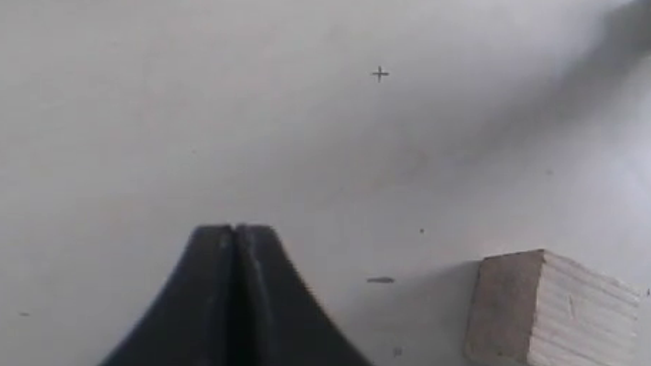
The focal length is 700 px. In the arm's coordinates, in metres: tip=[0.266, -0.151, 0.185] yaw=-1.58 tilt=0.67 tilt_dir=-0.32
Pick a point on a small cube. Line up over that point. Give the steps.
Small cube: pixel (554, 322)
Where the gripper would land: (127, 284)
Offset right in the picture ≈ 0.175 m
Offset up in the picture ≈ -0.013 m
Picture right, in the arm's axes = (cos(yaw), sin(yaw)) = (cos(-1.58), sin(-1.58)) = (-0.009, -1.000)
Picture up, in the arm's axes = (-sin(yaw), cos(yaw)) = (1.000, -0.009)
Move = offset right × picture right + offset up × picture up = 0.175 × (-0.009, -1.000) + (-0.013) × (1.000, -0.009) = (-0.015, -0.175) m
Goal = tip + move = (0.266, -0.151) + (-0.015, -0.175) = (0.251, -0.326) m
Length of the move = √((-0.015)² + (-0.175)²) = 0.176 m
Lined up already (within 0.02 m)? 0.176 ≥ 0.02, so no
